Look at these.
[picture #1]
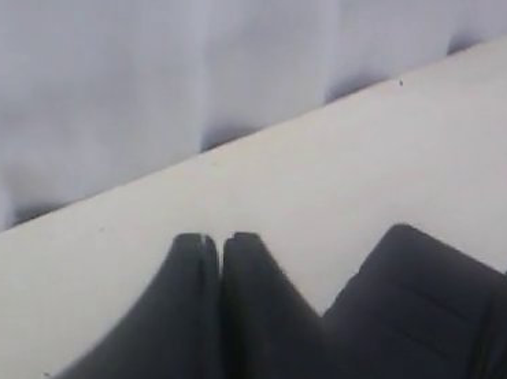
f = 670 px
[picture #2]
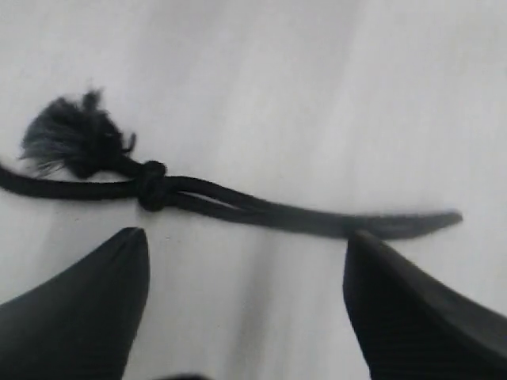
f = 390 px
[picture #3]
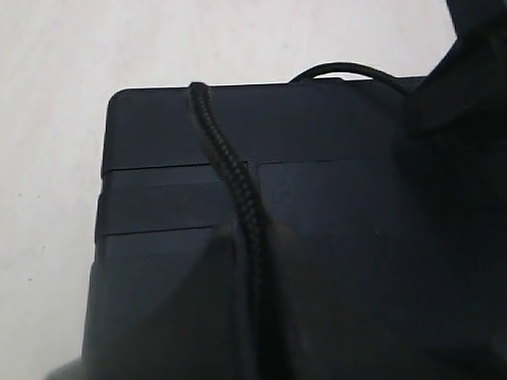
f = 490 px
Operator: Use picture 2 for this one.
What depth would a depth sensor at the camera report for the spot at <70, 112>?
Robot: Its depth is about 6.8 inches.
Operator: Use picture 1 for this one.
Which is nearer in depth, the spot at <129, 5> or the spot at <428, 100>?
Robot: The spot at <129, 5> is closer.
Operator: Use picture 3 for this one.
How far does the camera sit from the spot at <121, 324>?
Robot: It's roughly 9.0 inches from the lens.
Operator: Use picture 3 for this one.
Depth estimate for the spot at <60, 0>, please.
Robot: Its depth is about 17.6 inches.
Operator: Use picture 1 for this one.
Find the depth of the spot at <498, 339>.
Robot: Depth: 18.8 inches.
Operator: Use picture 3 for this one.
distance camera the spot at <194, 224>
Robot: I'd estimate 10.0 inches.
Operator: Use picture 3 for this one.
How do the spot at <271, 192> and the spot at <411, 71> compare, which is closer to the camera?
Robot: The spot at <271, 192> is nearer.
